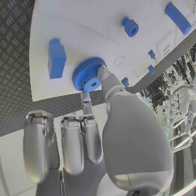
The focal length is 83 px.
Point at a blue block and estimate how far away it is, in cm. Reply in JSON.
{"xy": [56, 57], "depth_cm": 5.6}
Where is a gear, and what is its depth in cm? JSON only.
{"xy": [88, 73], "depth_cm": 11.8}
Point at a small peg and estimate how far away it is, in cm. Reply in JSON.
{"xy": [129, 26], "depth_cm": 6.6}
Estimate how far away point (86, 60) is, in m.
0.11
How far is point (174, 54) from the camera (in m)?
0.32
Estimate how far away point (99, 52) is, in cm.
11.1
